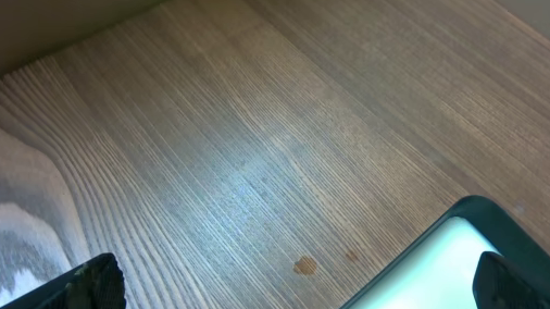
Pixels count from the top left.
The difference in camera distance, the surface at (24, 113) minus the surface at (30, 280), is 73 millimeters.
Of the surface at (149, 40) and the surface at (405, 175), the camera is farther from the surface at (149, 40).
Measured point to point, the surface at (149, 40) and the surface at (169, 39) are 22 millimeters apart.
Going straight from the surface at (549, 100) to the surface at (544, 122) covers 34 millimeters.
